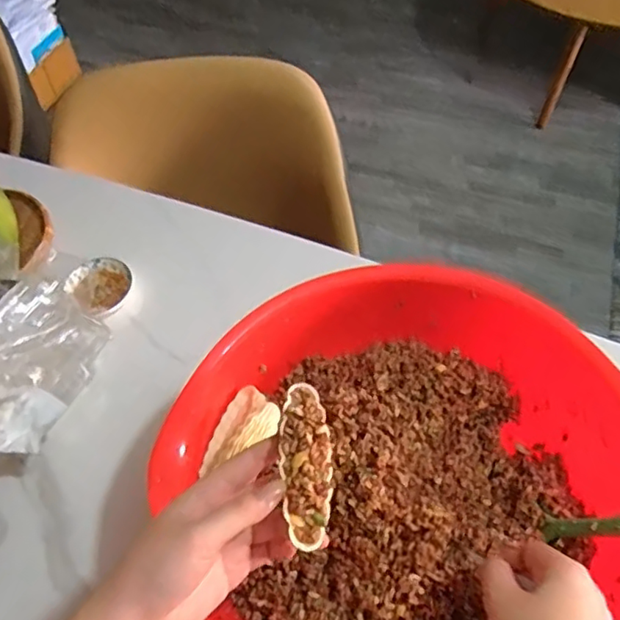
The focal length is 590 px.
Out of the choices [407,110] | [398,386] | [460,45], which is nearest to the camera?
[398,386]

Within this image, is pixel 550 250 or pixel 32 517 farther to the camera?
pixel 550 250

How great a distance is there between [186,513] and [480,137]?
1.91 m

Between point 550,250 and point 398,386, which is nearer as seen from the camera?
point 398,386

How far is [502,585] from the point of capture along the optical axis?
36.6 cm

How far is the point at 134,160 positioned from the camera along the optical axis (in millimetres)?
1059

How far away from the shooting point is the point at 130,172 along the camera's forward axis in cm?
107.3

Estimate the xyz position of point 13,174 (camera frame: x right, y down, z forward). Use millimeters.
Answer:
(-447, -204, 887)

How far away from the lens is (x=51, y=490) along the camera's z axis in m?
0.66

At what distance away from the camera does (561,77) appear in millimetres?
1874

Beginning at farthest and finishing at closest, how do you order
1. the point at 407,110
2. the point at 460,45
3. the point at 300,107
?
the point at 460,45 > the point at 407,110 > the point at 300,107

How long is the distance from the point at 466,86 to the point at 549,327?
6.137 feet

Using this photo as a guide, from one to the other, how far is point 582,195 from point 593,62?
545 mm

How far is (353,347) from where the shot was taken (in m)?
0.62

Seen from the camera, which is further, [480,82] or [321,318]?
[480,82]

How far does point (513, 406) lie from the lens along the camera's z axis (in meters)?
0.60

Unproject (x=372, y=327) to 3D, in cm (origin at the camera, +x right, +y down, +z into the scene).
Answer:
(6.4, 1.8, 60.8)

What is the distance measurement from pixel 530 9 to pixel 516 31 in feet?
0.31

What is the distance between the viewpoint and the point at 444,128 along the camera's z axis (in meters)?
2.03

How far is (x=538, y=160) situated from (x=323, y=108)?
4.135 feet

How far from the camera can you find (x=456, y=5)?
2.40m

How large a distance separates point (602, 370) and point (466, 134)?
1.66 metres

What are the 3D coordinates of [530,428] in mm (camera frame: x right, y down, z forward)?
(220, 118, 587)
